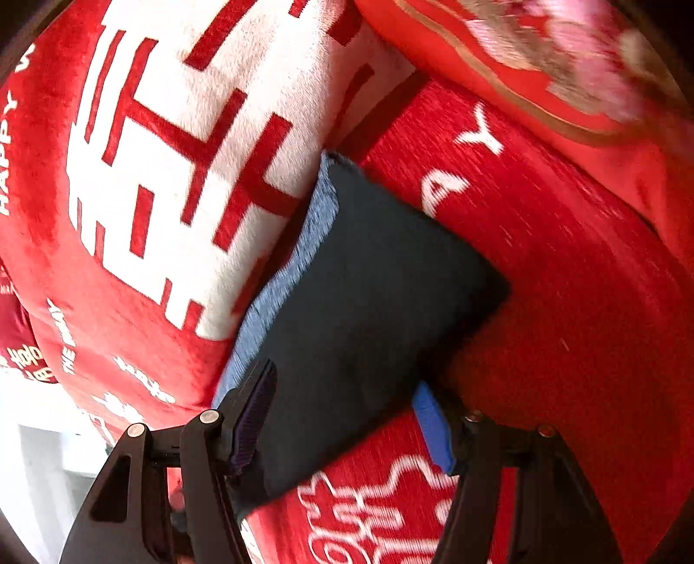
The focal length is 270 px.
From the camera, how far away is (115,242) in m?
0.19

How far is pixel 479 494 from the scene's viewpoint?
0.04m

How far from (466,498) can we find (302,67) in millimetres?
218

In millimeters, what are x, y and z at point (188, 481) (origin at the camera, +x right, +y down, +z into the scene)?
(-39, 47, 47)

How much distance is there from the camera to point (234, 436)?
69 mm

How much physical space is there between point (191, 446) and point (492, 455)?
0.09 metres

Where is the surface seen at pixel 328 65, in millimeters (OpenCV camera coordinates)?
(-9, -148, 125)

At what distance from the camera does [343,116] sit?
0.16 m

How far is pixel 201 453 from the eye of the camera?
58 mm

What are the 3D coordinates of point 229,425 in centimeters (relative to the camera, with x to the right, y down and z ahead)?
(-3.6, 4.2, 7.3)

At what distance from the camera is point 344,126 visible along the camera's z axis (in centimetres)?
16.9

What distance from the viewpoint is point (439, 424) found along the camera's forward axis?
79 millimetres

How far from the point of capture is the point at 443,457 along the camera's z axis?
67mm

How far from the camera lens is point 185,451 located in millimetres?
57

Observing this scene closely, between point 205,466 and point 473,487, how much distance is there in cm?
6.9
